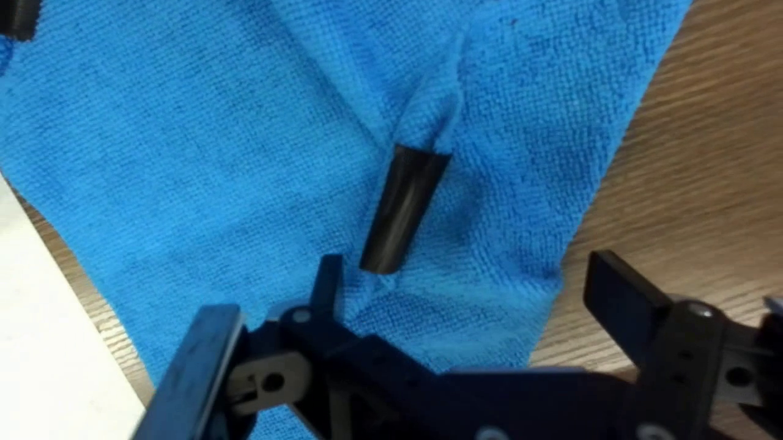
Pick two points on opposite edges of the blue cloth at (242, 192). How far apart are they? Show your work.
Real size ≈ 21.1 cm
Endpoints: (18, 192), (594, 192)
Size in pixels = 594 - 18 = 576 px
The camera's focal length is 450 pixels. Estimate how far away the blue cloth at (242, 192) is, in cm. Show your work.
Distance from the camera = focal length · real size / size in pixels = 450 · 21.1 / 576 = 16.5 cm
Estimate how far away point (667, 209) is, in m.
0.164
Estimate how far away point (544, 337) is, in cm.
18.1
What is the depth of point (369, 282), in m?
0.164
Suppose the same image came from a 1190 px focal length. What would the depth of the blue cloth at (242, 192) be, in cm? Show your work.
Distance from the camera = focal length · real size / size in pixels = 1190 · 21.1 / 576 = 43.6 cm
